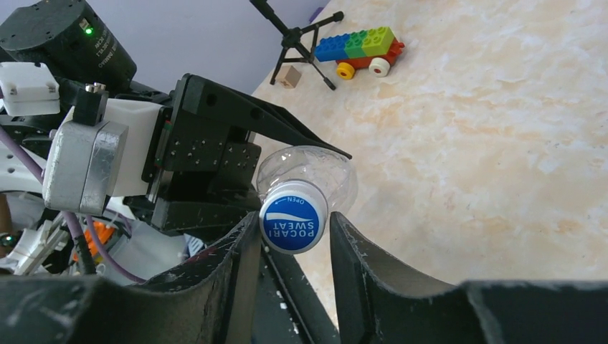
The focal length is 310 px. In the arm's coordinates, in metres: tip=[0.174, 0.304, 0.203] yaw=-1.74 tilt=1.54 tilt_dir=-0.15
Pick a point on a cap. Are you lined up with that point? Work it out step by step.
Cap: pixel (294, 211)
Where the gripper would land, going straight down: (295, 216)
Offset right in the picture ≈ 0.007 m
Offset up in the picture ≈ -0.004 m
Picture right, in the arm's axes = (cos(yaw), sin(yaw)) = (cos(-1.74), sin(-1.74)) = (-0.168, -0.986)
Picture up, in the arm's axes = (-sin(yaw), cos(yaw)) = (0.986, -0.168)
Move = offset right · picture right + offset up · picture up = 0.007 · (-0.168, -0.986) + (-0.004) · (0.986, -0.168) = (-0.005, -0.006) m
New position = tip + move = (0.174, 0.304) + (-0.005, -0.006) = (0.169, 0.298) m
Distance to move = √((-0.005)² + (-0.006)²) = 0.008 m
Lined up (within 0.02 m)? 0.008 < 0.02, so yes
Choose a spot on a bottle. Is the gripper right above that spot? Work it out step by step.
Bottle: pixel (292, 184)
Where the gripper would land, going straight down: (295, 216)
Offset right in the picture ≈ 0.007 m
Offset up in the picture ≈ 0.009 m
Picture right, in the arm's axes = (cos(yaw), sin(yaw)) = (cos(-1.74), sin(-1.74)) = (-0.168, -0.986)
Picture up, in the arm's axes = (-sin(yaw), cos(yaw)) = (0.986, -0.168)
Move = offset right · picture right + offset up · picture up = 0.007 · (-0.168, -0.986) + 0.009 · (0.986, -0.168) = (0.008, -0.008) m
New position = tip + move = (0.174, 0.304) + (0.008, -0.008) = (0.182, 0.296) m
Distance to move = √(0.008² + (-0.008)²) = 0.011 m
Lined up (within 0.02 m)? 0.011 < 0.02, so yes
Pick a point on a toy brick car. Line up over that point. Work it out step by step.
Toy brick car: pixel (368, 49)
Where the gripper would land, going straight down: (295, 216)
Offset right in the picture ≈ 0.014 m
Offset up in the picture ≈ 0.323 m
Picture right, in the arm's axes = (cos(yaw), sin(yaw)) = (cos(-1.74), sin(-1.74)) = (-0.168, -0.986)
Picture up, in the arm's axes = (-sin(yaw), cos(yaw)) = (0.986, -0.168)
Move = offset right · picture right + offset up · picture up = 0.014 · (-0.168, -0.986) + 0.323 · (0.986, -0.168) = (0.316, -0.068) m
New position = tip + move = (0.174, 0.304) + (0.316, -0.068) = (0.490, 0.236) m
Distance to move = √(0.316² + (-0.068)²) = 0.323 m
Lined up already (within 0.02 m)? 0.323 ≥ 0.02, so no
